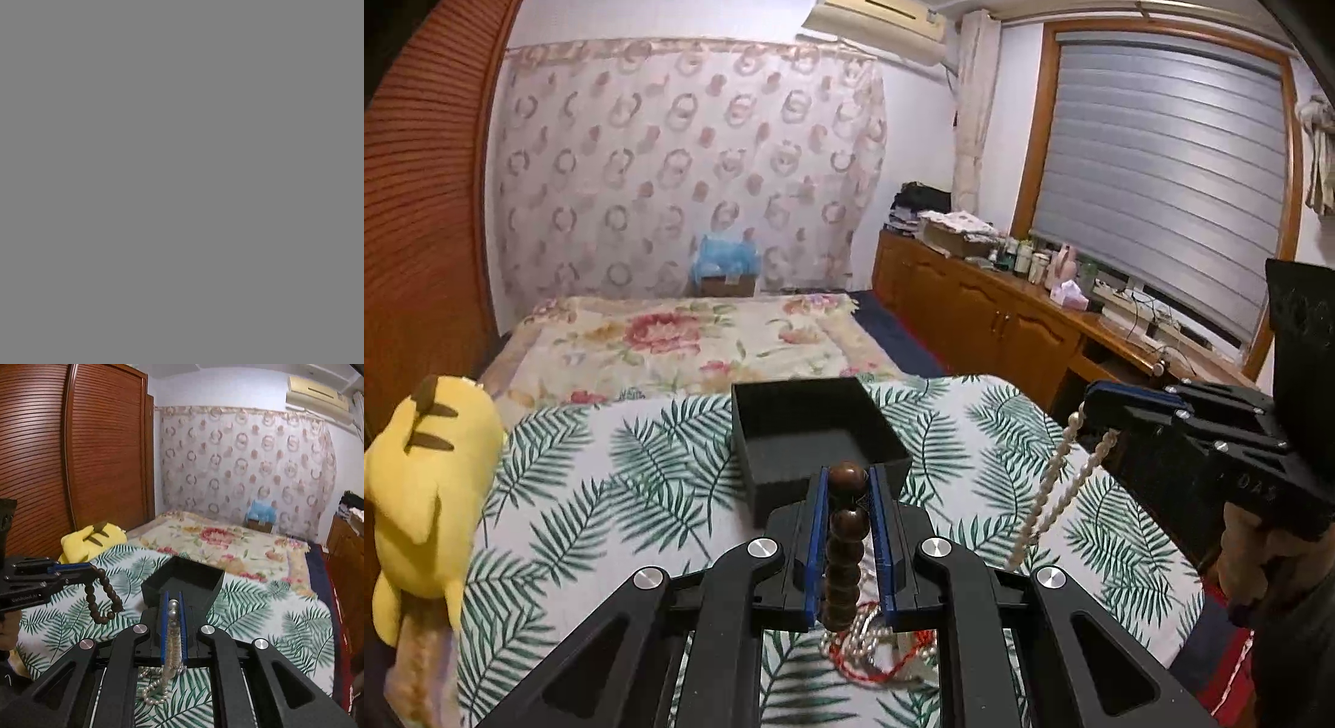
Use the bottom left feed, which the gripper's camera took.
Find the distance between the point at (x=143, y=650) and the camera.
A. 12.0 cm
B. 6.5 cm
B. 6.5 cm
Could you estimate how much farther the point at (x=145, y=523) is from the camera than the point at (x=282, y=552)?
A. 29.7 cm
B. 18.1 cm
A. 29.7 cm
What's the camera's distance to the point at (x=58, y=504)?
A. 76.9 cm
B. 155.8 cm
A. 76.9 cm
